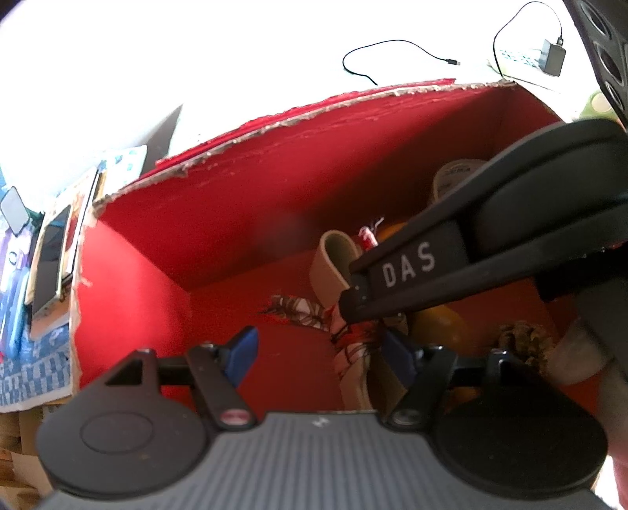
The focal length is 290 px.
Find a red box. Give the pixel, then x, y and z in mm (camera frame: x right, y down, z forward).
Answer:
(243, 220), at (-52, -26, 187)

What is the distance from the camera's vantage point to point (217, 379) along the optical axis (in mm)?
76

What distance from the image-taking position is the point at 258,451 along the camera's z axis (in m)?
0.048

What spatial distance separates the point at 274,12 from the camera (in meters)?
0.352

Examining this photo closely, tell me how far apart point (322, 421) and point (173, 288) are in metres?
0.194

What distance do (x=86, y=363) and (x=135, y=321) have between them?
55 mm

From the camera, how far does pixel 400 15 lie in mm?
391

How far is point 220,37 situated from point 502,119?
17.92 inches

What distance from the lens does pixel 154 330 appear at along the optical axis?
6.43 inches

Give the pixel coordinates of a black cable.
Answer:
[404, 40]

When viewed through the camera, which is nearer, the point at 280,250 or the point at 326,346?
the point at 326,346

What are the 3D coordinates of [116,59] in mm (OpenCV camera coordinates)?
(-359, -349, 318)

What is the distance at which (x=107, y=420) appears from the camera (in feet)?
0.151

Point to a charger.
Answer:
(552,55)

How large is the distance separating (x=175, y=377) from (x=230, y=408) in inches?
1.59

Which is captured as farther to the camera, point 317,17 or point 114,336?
point 317,17

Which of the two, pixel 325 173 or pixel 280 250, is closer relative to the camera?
pixel 325 173

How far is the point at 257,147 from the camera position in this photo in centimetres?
14.2

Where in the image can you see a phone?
(51,255)

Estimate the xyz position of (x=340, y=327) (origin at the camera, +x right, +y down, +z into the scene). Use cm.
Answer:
(1.0, 4.0, 17.1)

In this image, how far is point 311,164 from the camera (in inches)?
6.53
